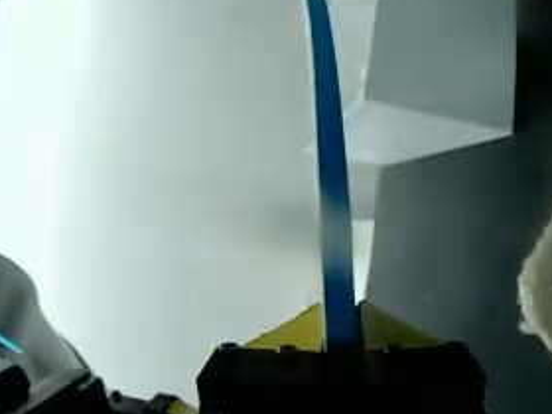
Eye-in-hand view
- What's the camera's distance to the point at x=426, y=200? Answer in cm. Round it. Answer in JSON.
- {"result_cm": 50}
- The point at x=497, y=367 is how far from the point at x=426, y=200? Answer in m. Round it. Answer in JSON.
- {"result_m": 0.25}
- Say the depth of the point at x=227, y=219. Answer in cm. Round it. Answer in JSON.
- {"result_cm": 155}
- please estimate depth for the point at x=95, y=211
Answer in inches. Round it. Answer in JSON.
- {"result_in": 61}
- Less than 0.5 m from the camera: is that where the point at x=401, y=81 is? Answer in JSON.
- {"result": true}
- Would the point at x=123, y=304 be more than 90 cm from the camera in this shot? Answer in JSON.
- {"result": true}
